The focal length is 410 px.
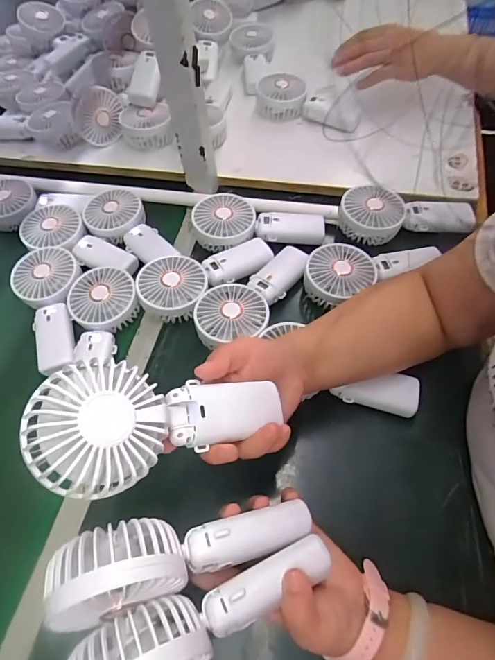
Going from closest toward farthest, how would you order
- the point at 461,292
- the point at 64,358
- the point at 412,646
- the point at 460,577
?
the point at 412,646 < the point at 460,577 < the point at 461,292 < the point at 64,358

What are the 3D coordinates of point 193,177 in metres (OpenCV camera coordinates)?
(-0.083, -0.233, 0.633)

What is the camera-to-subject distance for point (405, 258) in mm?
527

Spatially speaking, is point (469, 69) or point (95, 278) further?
point (469, 69)

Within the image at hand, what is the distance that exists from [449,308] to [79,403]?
14.83 inches

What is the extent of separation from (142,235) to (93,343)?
0.176 meters

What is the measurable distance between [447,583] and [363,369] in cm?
20.3

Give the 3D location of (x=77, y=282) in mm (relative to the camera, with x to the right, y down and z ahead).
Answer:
(-220, -62, 538)

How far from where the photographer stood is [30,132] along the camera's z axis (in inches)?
27.48

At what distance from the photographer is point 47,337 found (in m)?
0.522

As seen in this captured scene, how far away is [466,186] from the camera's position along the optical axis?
586 mm

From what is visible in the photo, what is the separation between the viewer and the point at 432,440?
1.477ft

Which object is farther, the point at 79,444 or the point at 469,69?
the point at 469,69

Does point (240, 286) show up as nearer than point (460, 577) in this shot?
No

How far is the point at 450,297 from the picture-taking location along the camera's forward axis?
44.4 centimetres

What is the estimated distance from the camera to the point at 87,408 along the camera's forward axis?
9.94 inches

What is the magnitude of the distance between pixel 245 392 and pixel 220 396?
24mm

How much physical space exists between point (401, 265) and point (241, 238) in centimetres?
21.0

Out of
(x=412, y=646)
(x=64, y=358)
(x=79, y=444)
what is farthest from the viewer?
(x=64, y=358)

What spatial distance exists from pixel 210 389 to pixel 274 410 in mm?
59

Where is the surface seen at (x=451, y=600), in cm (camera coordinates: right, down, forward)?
(17.8, 23.6, 36.1)

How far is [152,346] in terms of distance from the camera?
1.699 feet

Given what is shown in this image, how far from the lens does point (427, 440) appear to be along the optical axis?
45.2 cm
